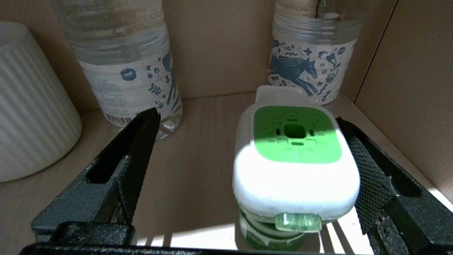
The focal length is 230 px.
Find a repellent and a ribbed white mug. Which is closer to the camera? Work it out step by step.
Repellent: pixel (296, 169), depth ≈ 8.2 cm
Ribbed white mug: pixel (31, 113), depth ≈ 16.1 cm
Compare the depths: 8.2 < 16.1
Closer to the camera: repellent
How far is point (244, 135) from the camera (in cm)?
9.5
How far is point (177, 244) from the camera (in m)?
0.14
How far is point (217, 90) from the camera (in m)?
0.24
